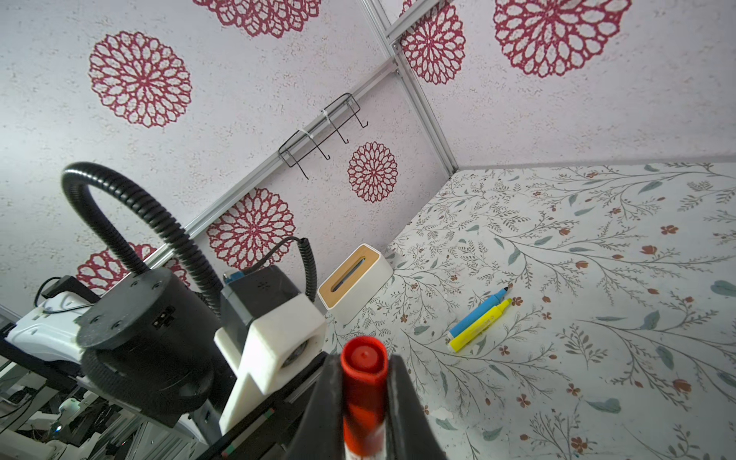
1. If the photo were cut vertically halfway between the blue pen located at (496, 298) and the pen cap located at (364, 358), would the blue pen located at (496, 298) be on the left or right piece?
Right.
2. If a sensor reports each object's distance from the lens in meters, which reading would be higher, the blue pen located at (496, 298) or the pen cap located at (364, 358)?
The blue pen.
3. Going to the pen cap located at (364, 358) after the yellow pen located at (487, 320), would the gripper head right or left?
Left.
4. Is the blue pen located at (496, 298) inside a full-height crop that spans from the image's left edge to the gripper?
No.
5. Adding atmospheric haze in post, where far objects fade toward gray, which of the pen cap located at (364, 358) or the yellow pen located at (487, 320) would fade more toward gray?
The yellow pen.
